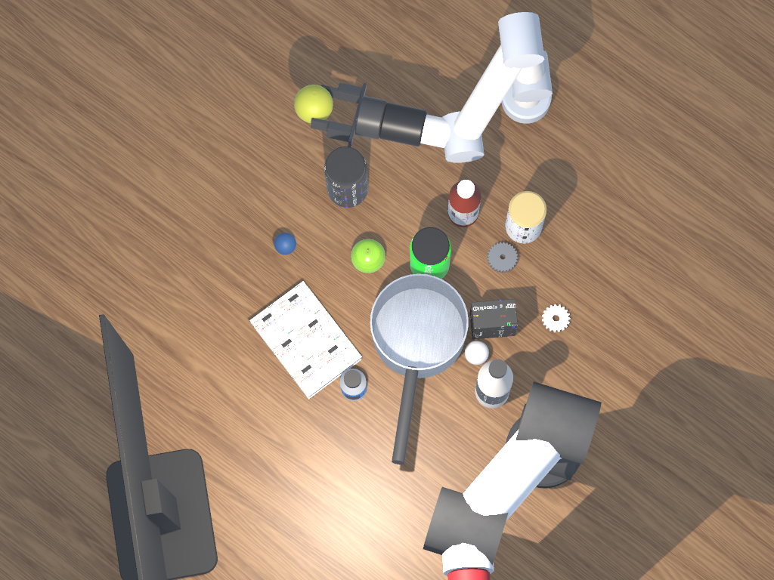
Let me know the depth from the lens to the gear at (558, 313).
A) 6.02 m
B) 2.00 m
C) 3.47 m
C
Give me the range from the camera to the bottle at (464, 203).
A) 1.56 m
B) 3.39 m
B
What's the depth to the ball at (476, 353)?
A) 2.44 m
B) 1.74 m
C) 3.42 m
C
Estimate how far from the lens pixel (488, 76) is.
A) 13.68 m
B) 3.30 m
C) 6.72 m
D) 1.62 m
B
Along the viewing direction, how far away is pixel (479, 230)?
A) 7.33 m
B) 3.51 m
B
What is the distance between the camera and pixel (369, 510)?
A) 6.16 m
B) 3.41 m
B
